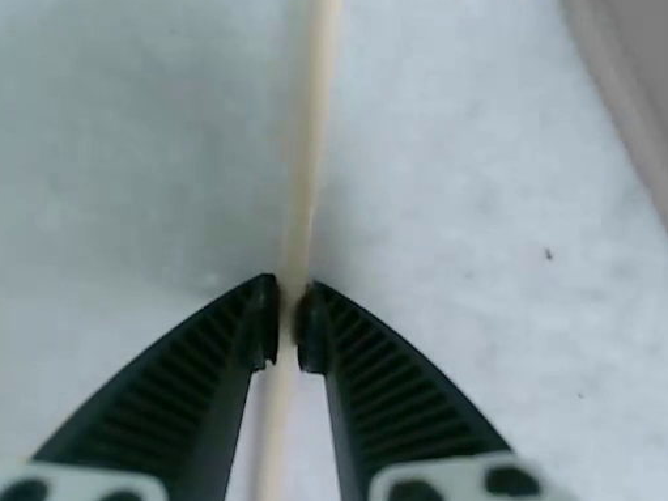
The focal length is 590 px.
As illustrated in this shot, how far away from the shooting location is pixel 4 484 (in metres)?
0.075

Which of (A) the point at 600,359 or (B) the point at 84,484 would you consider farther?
(A) the point at 600,359

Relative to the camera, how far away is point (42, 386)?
0.419 feet

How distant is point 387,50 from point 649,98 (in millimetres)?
48

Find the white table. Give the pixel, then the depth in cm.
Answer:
[59,107], 11.4 cm

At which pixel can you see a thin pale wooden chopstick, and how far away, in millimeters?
(318, 94), 116 millimeters

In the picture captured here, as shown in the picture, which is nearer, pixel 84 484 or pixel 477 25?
pixel 84 484

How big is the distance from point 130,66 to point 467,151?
0.226 feet

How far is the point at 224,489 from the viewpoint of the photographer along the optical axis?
0.103m

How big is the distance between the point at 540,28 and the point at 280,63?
51 mm

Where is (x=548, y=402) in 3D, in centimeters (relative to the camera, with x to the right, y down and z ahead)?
(4.6, 3.3, 13.5)

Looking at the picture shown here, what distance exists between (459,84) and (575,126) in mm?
25

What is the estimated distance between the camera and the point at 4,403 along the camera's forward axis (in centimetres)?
12.8

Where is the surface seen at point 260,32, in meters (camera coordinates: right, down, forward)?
(-0.014, -0.042, 0.113)

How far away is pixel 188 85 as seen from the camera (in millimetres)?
114

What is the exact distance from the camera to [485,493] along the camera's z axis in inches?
3.07

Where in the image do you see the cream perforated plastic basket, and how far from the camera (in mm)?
[663,122], 110 mm

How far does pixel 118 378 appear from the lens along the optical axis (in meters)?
0.097

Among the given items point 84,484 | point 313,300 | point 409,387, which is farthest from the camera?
point 313,300

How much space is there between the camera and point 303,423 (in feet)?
0.437
